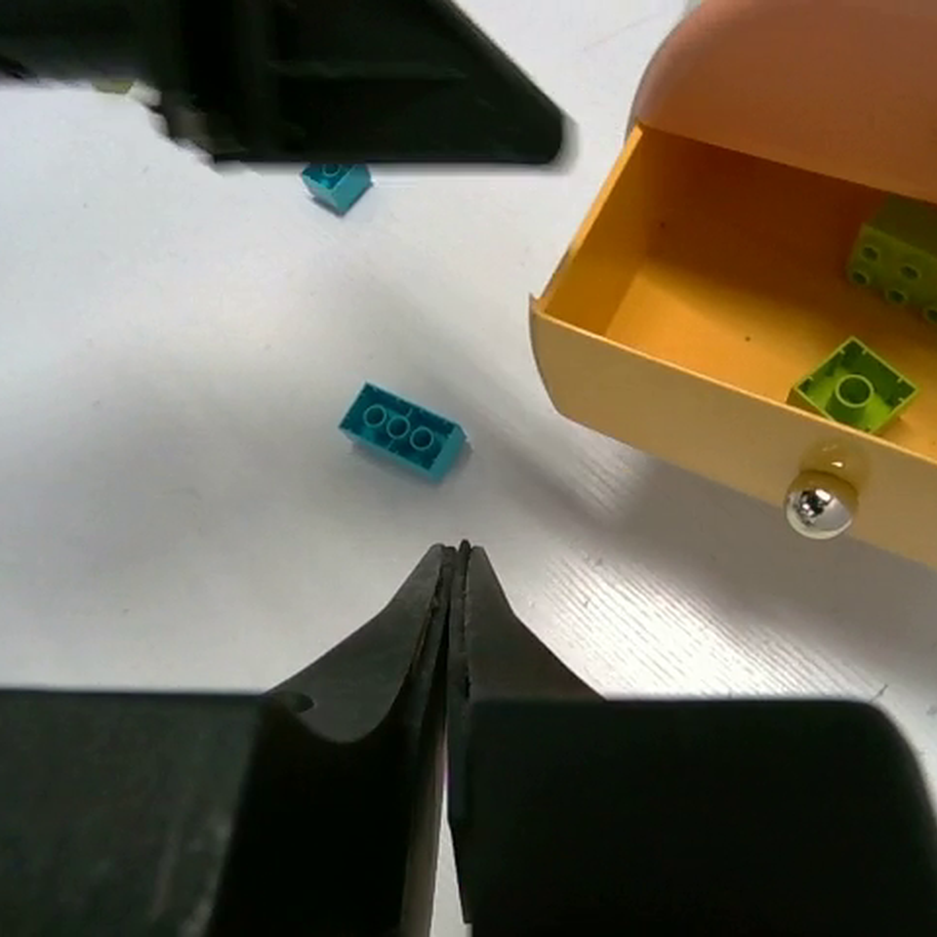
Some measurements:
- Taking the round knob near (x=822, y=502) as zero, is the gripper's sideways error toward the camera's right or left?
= left
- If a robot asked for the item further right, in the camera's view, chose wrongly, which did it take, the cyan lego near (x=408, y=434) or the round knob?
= the cyan lego
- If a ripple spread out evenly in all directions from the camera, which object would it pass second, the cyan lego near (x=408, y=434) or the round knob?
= the cyan lego
